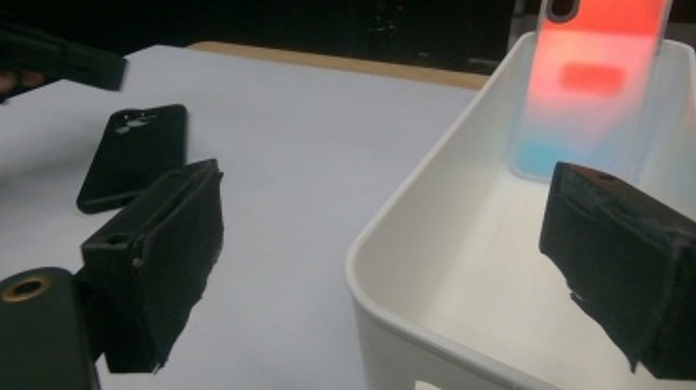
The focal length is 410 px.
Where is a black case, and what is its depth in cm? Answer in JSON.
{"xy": [133, 156], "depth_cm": 35.2}
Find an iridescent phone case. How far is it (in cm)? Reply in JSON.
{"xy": [594, 69], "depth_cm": 27.9}
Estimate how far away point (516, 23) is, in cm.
156.4
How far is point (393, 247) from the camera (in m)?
0.149
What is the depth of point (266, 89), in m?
0.486
